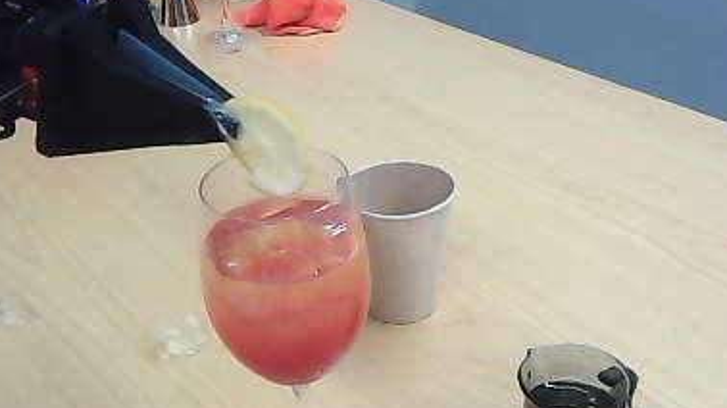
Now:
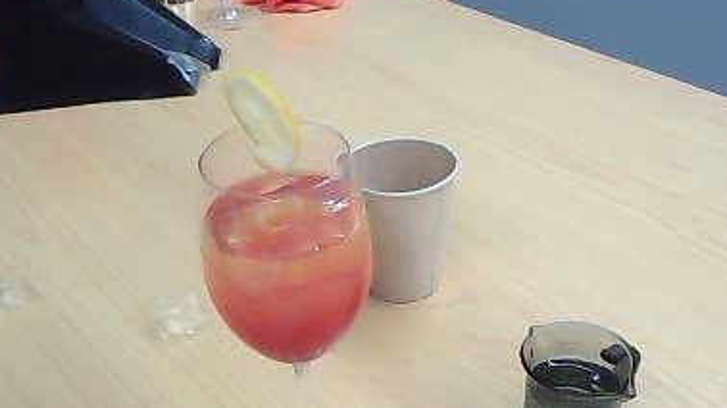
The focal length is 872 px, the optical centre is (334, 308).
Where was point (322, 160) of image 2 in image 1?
[322, 185]
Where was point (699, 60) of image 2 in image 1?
[695, 82]
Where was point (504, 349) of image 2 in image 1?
[502, 370]
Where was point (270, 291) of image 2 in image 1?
[269, 314]
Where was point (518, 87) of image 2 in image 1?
[516, 110]
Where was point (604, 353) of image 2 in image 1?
[601, 375]
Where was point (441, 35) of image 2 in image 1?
[439, 58]
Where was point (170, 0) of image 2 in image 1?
[171, 24]
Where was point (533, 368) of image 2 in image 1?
[531, 390]
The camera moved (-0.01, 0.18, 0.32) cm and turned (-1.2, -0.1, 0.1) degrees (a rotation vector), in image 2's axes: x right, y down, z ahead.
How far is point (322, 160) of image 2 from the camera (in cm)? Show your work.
Match in image 1: (322, 185)
Lens distortion: small
Without the rotation = (322, 185) rotated by (1.2, 0.1, -0.1) degrees = (323, 166)
Shift in y = 166 − 160 = 6 px, too small to triangulate
Depth by eye ≈ 38.2 cm
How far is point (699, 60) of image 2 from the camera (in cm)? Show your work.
Match in image 1: (695, 82)
Lens distortion: small
Without the rotation = (695, 82) rotated by (1.2, 0.1, -0.1) degrees = (698, 62)
Shift in y = 62 − 60 = 2 px, too small to triangulate
Depth by eye ≈ 162.0 cm
